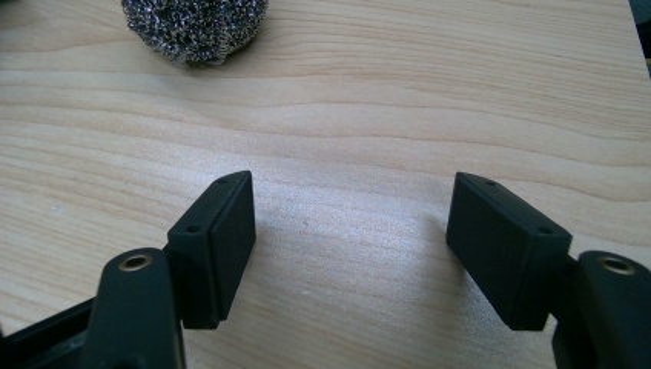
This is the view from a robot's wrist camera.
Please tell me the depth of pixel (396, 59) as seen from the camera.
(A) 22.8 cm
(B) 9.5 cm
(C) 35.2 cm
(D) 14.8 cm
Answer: (D) 14.8 cm
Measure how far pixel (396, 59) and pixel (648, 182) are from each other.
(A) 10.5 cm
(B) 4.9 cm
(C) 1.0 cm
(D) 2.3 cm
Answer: (A) 10.5 cm
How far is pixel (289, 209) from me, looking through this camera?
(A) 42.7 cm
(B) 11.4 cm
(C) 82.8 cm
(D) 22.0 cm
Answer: (B) 11.4 cm
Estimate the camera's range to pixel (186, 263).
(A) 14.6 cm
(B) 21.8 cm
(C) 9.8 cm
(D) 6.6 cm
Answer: (D) 6.6 cm
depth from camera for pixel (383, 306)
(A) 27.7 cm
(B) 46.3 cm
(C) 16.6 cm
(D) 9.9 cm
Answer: (D) 9.9 cm
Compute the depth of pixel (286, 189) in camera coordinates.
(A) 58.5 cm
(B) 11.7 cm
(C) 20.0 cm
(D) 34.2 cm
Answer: (B) 11.7 cm
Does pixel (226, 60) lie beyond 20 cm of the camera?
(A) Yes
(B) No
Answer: (B) No
